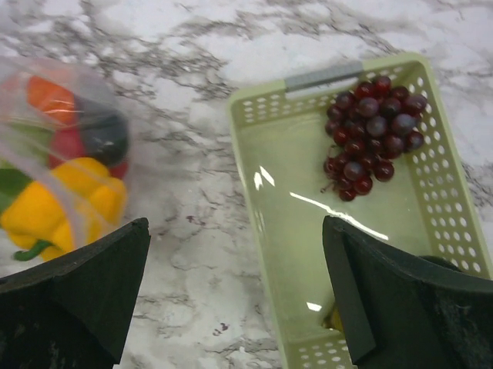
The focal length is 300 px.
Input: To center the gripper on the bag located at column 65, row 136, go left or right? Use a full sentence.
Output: To bring the tool in line with the bag located at column 65, row 136, nudge it left.
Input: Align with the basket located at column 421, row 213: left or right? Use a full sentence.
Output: Compared with the jaws, the basket located at column 421, row 213 is off to the right.
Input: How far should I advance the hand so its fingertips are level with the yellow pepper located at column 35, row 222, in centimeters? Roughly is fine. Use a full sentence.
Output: The gripper's remaining advance to be level with the yellow pepper located at column 35, row 222 is 3 centimeters.
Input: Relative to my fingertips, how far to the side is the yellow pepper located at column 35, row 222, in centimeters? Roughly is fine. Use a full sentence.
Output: The lateral offset of the yellow pepper located at column 35, row 222 from the gripper fingertips is 14 centimeters to the left.
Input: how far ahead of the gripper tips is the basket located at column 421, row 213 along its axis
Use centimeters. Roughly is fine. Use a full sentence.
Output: Only counting the approach direction, the basket located at column 421, row 213 is forward of the fingertip plane by 13 centimeters.
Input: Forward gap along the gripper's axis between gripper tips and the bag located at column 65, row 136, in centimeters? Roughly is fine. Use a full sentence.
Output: Counting only the direction the gripper points, the bag located at column 65, row 136 is ahead of the jaw tips by 11 centimeters.
